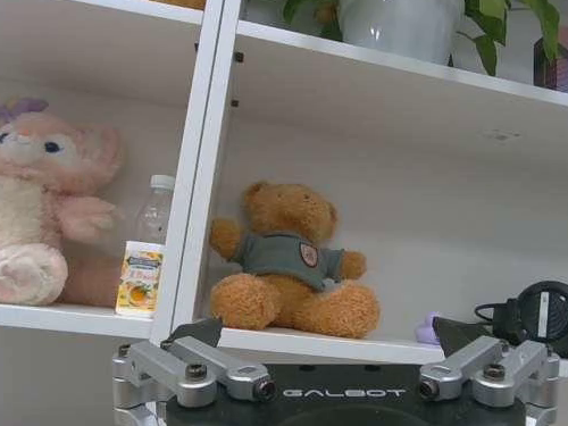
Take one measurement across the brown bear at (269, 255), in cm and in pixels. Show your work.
Actual span ≈ 20.8 cm
Opposite edges: (217, 251), (365, 264)
Span in pixels = sqrt((365 - 217)^2 + (264 - 251)^2) = 149 px
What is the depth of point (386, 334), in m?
0.724
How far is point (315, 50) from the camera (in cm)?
52.1
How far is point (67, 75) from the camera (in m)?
0.637
